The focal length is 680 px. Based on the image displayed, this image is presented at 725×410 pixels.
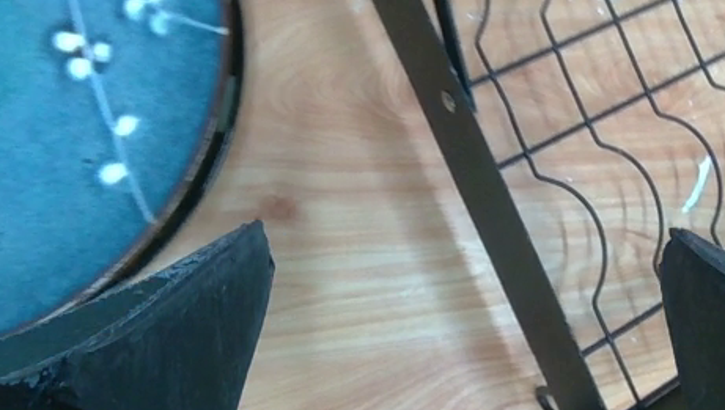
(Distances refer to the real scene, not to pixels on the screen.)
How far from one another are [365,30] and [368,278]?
110mm

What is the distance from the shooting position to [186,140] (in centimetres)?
23.6

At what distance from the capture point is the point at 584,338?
12.33 inches

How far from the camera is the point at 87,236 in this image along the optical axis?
0.764 feet

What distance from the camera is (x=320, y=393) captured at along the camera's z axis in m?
0.29

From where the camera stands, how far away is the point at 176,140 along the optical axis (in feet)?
0.78

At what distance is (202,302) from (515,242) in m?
0.16

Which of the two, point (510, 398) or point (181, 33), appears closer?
point (181, 33)

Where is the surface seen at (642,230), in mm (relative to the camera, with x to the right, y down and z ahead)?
(138, 13, 320)

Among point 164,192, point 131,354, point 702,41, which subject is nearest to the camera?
point 131,354

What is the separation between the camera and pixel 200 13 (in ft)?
0.78

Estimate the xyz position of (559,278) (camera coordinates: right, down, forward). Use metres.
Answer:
(0.092, 0.035, 0.313)

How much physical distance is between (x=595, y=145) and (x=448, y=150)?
8.8 centimetres

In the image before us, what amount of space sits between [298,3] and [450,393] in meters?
0.18

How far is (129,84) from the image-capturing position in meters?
0.24

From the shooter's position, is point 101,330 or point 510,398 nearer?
point 101,330

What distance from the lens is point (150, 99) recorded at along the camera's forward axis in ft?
0.79

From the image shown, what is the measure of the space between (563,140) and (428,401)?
0.444 ft

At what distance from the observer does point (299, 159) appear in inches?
11.70

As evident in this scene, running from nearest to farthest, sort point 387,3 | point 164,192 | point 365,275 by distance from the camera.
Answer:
1. point 164,192
2. point 387,3
3. point 365,275

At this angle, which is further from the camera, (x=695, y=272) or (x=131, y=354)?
(x=695, y=272)

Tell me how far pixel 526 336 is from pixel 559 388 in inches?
0.96

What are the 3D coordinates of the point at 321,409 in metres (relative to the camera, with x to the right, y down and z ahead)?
(-0.016, 0.085, 0.293)
